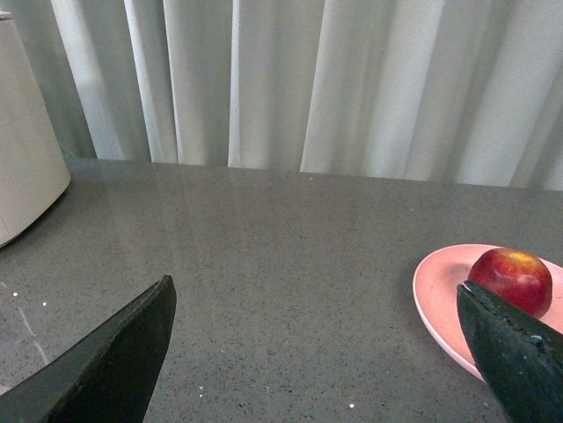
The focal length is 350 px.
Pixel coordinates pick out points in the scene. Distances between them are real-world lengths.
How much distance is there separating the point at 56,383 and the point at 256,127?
0.660 m

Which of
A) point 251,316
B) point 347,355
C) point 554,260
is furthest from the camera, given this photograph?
point 554,260

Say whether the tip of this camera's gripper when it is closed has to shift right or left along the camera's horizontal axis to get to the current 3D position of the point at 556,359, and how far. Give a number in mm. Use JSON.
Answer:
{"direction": "right", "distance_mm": 45}

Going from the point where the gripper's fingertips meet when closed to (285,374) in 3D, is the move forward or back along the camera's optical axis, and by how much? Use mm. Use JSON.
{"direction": "forward", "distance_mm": 238}

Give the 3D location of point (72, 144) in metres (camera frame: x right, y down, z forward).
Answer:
(-0.479, -0.165, 0.800)

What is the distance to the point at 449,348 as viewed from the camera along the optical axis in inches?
13.26

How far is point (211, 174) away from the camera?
0.733 m

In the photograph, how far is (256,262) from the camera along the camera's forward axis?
1.595ft

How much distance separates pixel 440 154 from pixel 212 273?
49.6 cm

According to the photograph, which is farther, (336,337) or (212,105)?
(212,105)

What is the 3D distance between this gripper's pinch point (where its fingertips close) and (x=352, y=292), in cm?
35.0

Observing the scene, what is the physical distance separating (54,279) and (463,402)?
0.492 m

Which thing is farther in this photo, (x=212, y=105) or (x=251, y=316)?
(x=212, y=105)

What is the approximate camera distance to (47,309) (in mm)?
412

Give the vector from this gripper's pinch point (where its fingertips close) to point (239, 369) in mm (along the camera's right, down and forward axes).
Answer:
(-49, 129, 242)

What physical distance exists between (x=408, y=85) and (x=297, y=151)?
0.790 ft

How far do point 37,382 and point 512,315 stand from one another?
9.9 centimetres

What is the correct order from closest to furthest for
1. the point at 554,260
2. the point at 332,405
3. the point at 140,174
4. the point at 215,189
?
the point at 332,405
the point at 554,260
the point at 215,189
the point at 140,174

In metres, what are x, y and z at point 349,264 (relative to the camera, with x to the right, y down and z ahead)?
(0.094, 0.066, 0.480)

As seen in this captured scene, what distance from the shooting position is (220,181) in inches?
27.70

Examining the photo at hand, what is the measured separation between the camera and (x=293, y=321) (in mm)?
397

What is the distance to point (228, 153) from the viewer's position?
741 mm

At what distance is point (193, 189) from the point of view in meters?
0.673

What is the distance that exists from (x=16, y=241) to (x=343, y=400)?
52.3 centimetres

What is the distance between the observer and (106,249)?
0.512 meters

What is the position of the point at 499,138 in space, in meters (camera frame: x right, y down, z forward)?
(0.400, -0.143, 0.638)

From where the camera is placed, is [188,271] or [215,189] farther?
[215,189]
